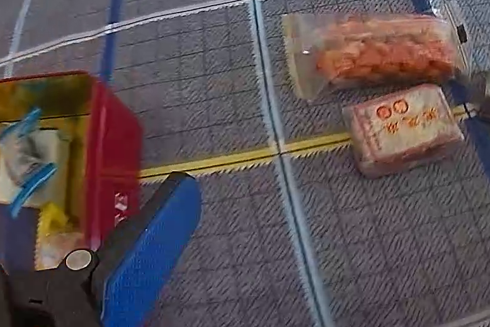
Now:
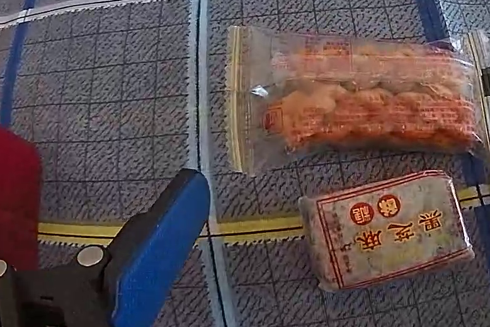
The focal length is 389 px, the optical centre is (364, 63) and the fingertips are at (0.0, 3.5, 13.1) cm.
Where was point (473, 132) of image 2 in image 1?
[452, 62]
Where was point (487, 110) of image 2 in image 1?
[464, 52]
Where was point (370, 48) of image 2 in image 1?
[377, 18]
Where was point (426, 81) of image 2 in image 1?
[417, 34]
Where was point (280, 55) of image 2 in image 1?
[319, 27]
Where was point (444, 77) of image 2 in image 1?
[429, 30]
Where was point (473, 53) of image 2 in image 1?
[449, 15]
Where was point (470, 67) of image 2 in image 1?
[447, 24]
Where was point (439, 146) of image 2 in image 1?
[431, 74]
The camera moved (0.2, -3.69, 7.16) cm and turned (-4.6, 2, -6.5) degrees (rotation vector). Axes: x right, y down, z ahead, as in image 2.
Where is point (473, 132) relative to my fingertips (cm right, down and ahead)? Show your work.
In image 1: (452, 62)
Lens distortion: small
With the camera's turn undone = (452, 62) rotated by (4.6, -2, 6.5) degrees = (439, 40)
Disparity in y = 40 − 132 = -92 px
Pixels from centre = 40 − 63 = -23 px
Depth = (focal length × move down − pixels from centre × move ahead) / disparity = (389 × (-3.69) − (-23) × 7.16) / (-92) = (-1435.41 − (-164.68)) / (-92) = -1270.73 / (-92) = 13.8 cm
Right of the camera ≈ 4.1 cm
Down from the camera ≈ 2.6 cm
Offset = (right, down, depth) − fingertips = (4.1, 2.6, 13.8) − (0.0, 3.5, 13.1) = (4.1, -0.9, 0.7) cm
Between the fingers? maybe
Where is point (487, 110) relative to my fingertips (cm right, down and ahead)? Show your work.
In image 1: (464, 52)
Lens distortion: small
With the camera's turn undone = (464, 52) rotated by (4.6, -2, 6.5) degrees = (452, 32)
Disparity in y = 32 − 110 = -78 px
Pixels from centre = 32 − 63 = -31 px
Depth = (focal length × move down − pixels from centre × move ahead) / disparity = (389 × (-3.69) − (-31) × 7.16) / (-78) = (-1435.41 − (-221.96)) / (-78) = -1213.45 / (-78) = 15.6 cm
Right of the camera ≈ 5.2 cm
Down from the camera ≈ 2.0 cm
Offset = (right, down, depth) − fingertips = (5.2, 2.0, 15.6) − (0.0, 3.5, 13.1) = (5.2, -1.5, 2.5) cm
Between the fingers? no
